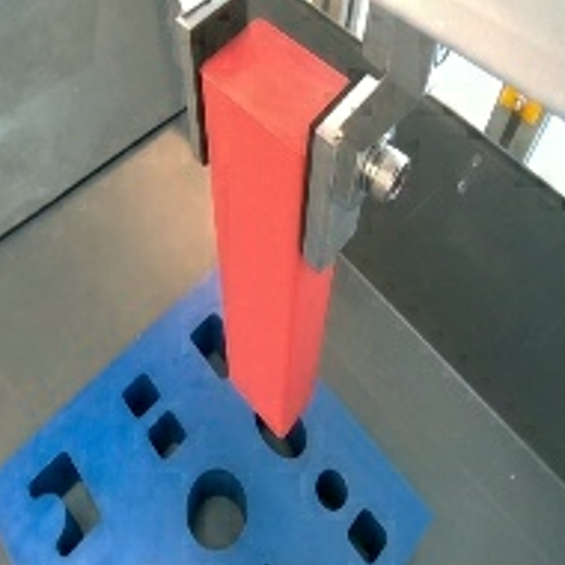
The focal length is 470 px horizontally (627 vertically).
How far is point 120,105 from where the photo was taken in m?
0.53

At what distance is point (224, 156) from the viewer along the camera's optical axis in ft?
0.44

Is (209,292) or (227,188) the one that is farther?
(209,292)

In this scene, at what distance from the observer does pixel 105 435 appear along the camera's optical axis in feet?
1.09

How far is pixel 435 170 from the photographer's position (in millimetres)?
405

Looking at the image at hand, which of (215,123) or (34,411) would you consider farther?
(34,411)

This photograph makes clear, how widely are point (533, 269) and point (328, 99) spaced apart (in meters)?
0.32

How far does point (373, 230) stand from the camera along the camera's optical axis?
464mm

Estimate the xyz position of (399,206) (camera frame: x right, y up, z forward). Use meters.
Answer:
(0.107, 0.052, 0.437)

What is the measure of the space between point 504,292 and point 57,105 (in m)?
0.47

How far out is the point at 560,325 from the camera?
1.224 feet

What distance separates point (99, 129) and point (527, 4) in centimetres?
52.2

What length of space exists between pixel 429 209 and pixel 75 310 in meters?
0.34

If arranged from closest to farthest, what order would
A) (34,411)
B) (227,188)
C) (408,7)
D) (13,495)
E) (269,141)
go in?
(408,7)
(269,141)
(227,188)
(13,495)
(34,411)

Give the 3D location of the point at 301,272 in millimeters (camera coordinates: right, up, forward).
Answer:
(6, 2, 148)

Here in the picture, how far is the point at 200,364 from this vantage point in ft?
1.21

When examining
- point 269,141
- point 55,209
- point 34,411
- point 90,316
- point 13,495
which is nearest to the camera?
point 269,141

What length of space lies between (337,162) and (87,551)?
0.28 m

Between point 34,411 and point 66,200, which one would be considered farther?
point 66,200

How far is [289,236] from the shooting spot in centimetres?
13.5

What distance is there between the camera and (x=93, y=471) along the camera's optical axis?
32.0 centimetres

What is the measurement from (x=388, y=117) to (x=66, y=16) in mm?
510

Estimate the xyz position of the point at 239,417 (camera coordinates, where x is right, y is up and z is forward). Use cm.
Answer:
(-3.3, -7.7, 35.1)
